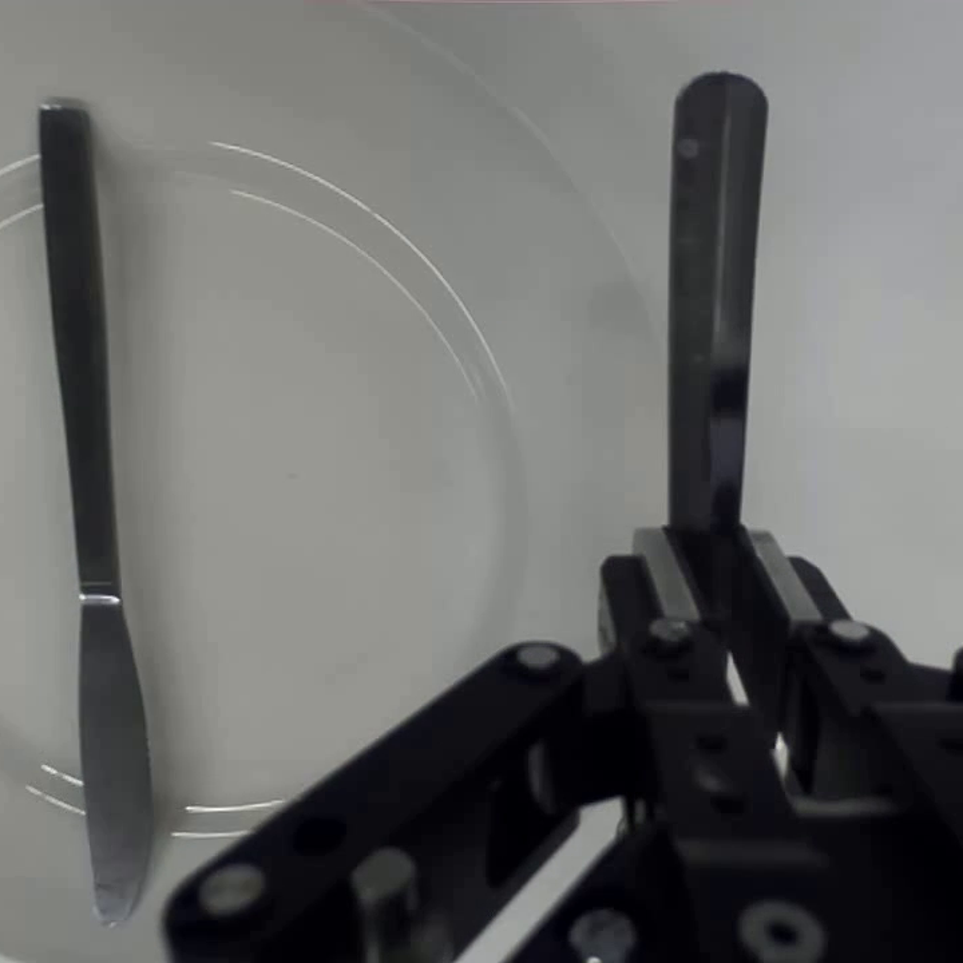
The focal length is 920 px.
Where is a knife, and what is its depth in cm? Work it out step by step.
Position in the image: (107, 697)
Edge pixels: (64, 104), (127, 916)
Apparent span = √((127 − 64)² + (916 − 104)²) = 814 px
Physical span ≈ 20.6 cm
Depth = focal length × physical span ÷ apparent span = 920 × 20.6 ÷ 814 = 23.3 cm
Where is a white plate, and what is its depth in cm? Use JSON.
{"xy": [387, 409], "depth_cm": 23.1}
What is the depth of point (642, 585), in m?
0.147
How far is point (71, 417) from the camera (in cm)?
22.1
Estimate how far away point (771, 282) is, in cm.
23.1
